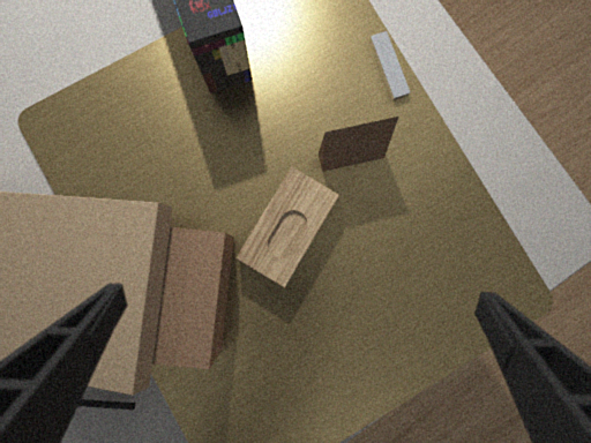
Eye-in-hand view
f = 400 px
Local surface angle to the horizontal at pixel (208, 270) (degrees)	0
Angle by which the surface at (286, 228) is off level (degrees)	0
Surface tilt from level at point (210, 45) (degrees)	90
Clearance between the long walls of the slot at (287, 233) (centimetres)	2.4
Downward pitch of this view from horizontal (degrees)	84
